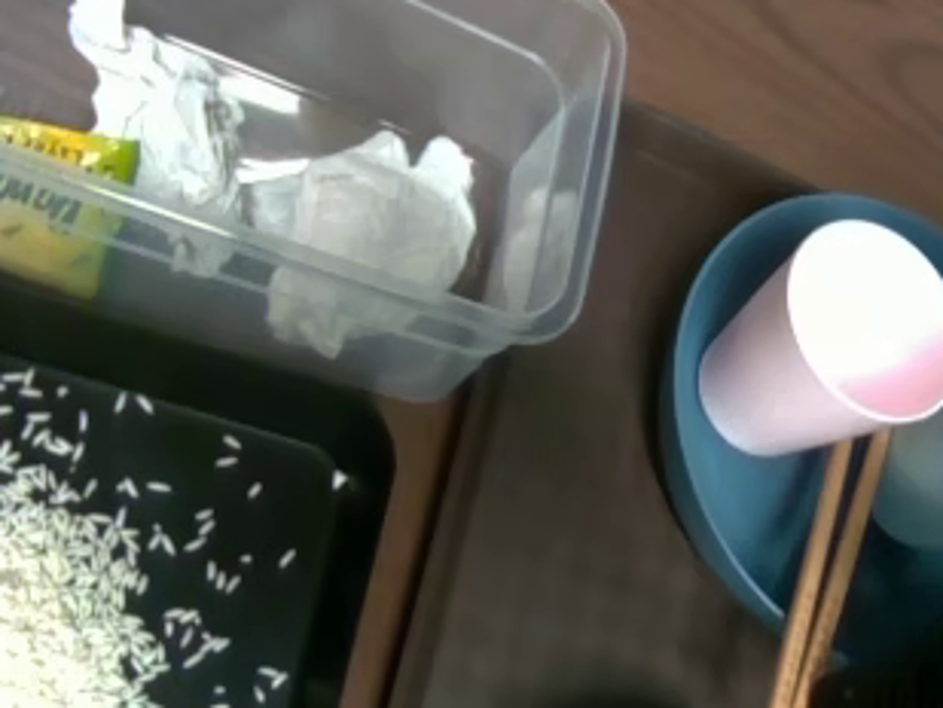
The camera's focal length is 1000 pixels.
Query: Is there more horizontal room between the pink cup and the left edge of the photo than between it and the right edge?
Result: yes
Query: If someone looks at this photo as it is, which side, right or left, should they search for the pink cup?
Result: right
